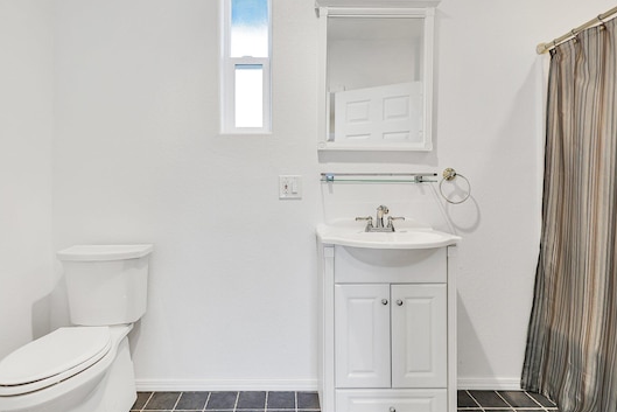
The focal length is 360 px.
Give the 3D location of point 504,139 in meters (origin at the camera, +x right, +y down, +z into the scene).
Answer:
(0.99, -0.34, 1.86)

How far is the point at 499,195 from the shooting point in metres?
1.88

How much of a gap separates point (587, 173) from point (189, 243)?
1.83 m

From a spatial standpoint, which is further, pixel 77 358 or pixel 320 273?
pixel 320 273

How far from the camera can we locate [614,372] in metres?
1.46

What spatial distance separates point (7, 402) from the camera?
1.05 metres

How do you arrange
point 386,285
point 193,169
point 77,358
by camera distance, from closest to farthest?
point 77,358
point 386,285
point 193,169

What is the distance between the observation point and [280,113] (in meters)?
1.78

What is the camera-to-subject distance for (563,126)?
67.8 inches

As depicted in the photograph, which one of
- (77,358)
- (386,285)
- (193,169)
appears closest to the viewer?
(77,358)

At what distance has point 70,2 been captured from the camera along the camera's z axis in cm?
168

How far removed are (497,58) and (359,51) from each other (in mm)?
702

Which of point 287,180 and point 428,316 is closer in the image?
point 428,316

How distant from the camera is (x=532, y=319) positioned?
1.88m

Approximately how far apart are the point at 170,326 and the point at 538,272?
6.12 ft

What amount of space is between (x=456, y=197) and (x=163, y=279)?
5.08 ft

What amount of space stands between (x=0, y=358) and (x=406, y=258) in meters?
1.73

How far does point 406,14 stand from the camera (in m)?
1.75

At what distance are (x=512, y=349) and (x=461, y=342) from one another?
26 cm

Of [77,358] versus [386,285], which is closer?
[77,358]

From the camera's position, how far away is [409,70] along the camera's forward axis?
178cm

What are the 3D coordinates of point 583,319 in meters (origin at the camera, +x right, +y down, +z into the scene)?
(1.16, 0.48, 1.60)

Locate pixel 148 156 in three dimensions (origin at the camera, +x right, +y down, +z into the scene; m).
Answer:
(-0.81, -0.25, 1.75)
